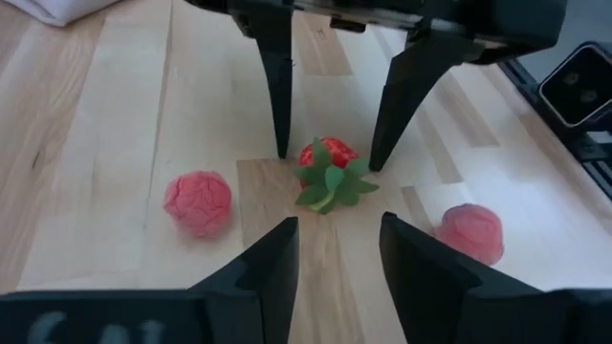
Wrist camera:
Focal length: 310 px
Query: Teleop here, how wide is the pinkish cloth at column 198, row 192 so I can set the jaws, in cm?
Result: 2.7
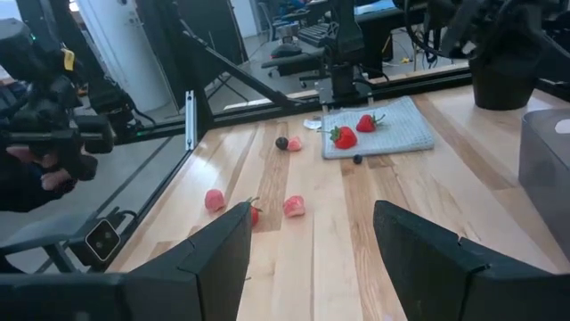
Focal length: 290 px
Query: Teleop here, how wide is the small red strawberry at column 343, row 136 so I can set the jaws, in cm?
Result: 3.6
